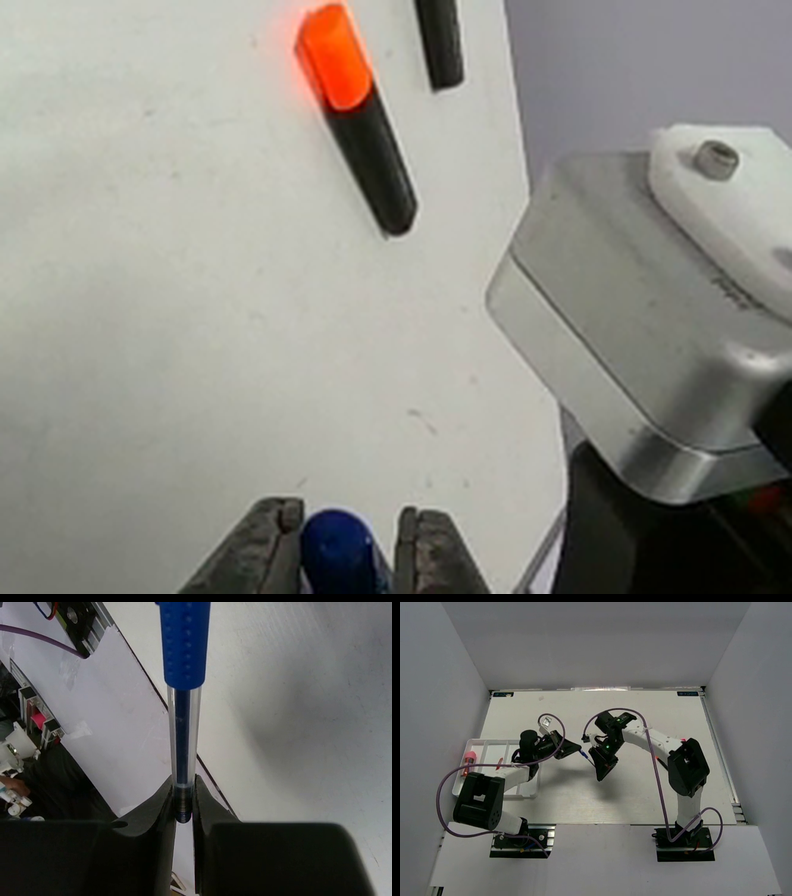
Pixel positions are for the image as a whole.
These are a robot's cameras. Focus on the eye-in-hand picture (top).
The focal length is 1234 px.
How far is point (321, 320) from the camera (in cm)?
47.6
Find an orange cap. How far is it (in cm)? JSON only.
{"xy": [333, 51], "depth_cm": 47.1}
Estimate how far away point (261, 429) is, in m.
0.429
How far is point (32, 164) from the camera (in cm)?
32.0
